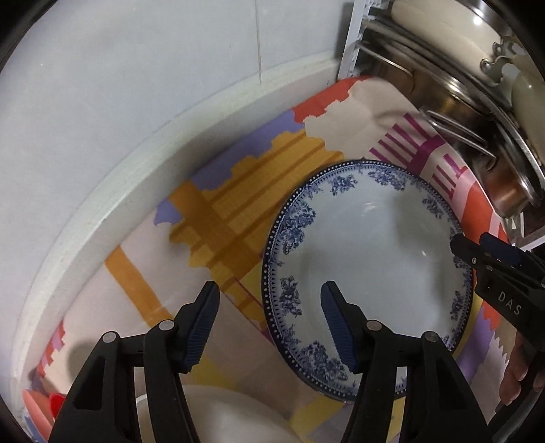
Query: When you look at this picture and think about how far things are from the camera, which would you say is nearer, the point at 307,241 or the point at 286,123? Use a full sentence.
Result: Of the point at 307,241 and the point at 286,123, nearest the camera position is the point at 307,241.
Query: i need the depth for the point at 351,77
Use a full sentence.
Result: The point at 351,77 has a depth from the camera of 20.7 cm.
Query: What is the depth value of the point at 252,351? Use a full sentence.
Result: The distance from the camera to the point at 252,351 is 13.9 cm.
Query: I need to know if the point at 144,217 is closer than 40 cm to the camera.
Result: yes
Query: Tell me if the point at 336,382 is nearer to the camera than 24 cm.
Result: yes
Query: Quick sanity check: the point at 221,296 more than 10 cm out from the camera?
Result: yes
